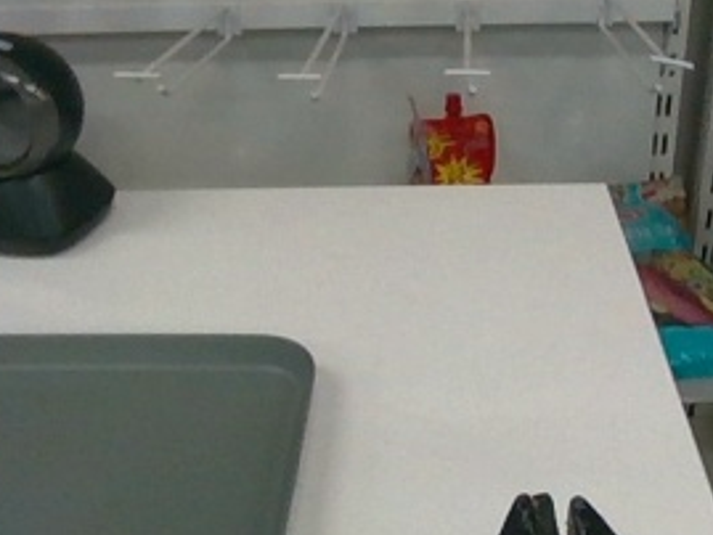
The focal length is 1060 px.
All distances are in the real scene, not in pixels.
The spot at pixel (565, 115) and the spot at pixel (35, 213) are 69.1 centimetres apart.
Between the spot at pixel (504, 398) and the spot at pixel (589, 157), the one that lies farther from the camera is the spot at pixel (589, 157).
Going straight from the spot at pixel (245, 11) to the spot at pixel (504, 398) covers 72.9 centimetres.
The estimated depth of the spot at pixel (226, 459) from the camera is 50.8 centimetres.
